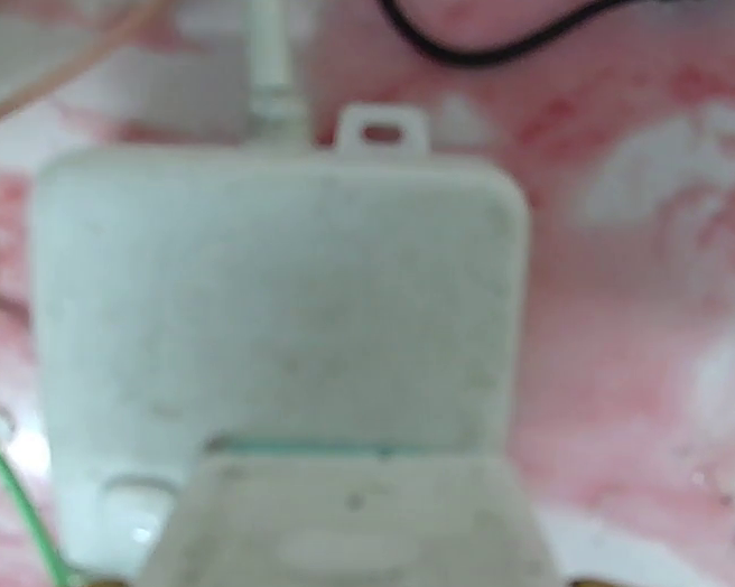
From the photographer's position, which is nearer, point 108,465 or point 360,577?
point 360,577

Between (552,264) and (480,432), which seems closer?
(480,432)

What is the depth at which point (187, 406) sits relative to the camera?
0.115 metres

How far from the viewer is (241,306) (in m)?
0.111

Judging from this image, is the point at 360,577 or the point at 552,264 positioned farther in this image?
the point at 552,264

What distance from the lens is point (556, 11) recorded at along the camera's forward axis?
131 millimetres

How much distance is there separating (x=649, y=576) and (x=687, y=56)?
116 millimetres

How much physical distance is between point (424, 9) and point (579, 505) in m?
0.107

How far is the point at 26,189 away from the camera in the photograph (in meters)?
0.143

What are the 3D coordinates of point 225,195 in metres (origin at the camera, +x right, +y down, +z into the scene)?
(-0.021, -0.014, 0.107)

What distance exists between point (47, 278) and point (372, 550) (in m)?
0.065

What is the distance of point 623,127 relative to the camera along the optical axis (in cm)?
13.6

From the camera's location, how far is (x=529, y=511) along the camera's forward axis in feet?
0.320

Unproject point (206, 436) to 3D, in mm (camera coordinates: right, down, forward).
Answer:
(-25, 23, 116)

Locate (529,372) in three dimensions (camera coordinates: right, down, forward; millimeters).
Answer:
(32, 16, 147)

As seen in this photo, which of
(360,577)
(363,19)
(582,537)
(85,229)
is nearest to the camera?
(360,577)

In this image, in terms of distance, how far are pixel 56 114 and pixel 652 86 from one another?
0.388ft

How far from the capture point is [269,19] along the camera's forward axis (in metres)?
0.124

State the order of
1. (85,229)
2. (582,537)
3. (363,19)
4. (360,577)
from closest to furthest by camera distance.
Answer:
(360,577) → (85,229) → (363,19) → (582,537)

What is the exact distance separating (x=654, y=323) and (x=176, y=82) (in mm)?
106

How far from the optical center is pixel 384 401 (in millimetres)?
115

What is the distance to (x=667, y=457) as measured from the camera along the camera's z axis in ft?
0.495

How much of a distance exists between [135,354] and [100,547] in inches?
1.51
